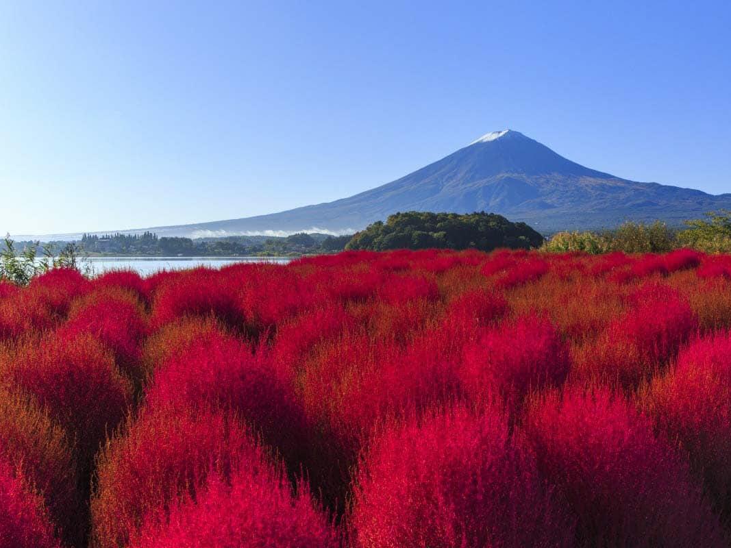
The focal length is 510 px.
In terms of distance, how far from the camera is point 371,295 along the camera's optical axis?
23.7ft

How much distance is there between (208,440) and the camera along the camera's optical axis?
2017mm

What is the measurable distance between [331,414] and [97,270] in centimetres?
1085

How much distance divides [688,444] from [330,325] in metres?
2.92

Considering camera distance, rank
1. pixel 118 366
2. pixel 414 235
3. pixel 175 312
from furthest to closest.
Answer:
pixel 414 235 > pixel 175 312 > pixel 118 366

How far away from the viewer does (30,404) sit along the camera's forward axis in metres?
2.76

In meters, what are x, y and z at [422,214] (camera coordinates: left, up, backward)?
(-3.68, 3.83, -32.68)

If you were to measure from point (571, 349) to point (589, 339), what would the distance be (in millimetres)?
550

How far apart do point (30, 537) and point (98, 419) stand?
4.59 feet

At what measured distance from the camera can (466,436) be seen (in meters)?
1.70

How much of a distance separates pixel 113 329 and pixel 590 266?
364 inches

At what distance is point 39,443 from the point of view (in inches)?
89.6

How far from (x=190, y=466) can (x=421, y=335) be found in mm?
2702

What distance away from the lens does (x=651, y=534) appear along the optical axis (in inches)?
73.8

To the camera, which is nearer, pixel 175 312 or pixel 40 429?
pixel 40 429

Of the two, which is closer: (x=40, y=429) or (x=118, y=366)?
(x=40, y=429)

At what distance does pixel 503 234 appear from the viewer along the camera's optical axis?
30811 millimetres

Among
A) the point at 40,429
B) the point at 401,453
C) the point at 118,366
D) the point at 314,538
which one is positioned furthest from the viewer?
the point at 118,366

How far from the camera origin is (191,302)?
608cm

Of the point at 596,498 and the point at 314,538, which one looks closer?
the point at 314,538

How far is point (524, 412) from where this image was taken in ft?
8.85

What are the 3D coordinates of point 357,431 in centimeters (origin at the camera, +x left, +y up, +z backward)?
(4, -78, -252)

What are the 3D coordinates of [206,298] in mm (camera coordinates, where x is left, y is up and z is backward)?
(1954, -300, -6215)
